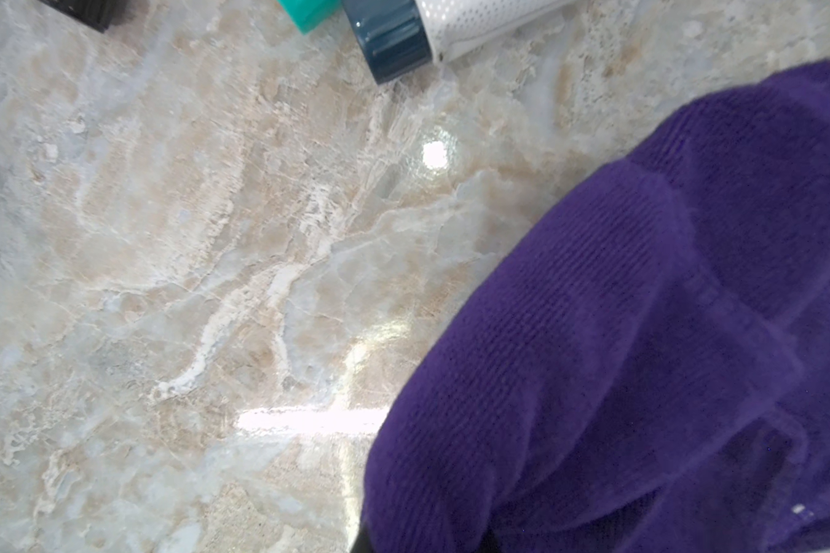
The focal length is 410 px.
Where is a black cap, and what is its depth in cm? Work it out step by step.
Position in the image: (380, 8)
Edge pixels: (354, 33), (416, 6)
Apparent span = sqrt((416 - 354)^2 + (33 - 6)^2) = 68 px
Actual span ≈ 1.9 cm
Distance from the camera = focal length * actual span / apparent span = 410 * 1.9 / 68 = 11.5 cm
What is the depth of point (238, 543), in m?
0.194
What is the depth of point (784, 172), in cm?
10.8
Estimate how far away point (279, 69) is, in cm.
15.1
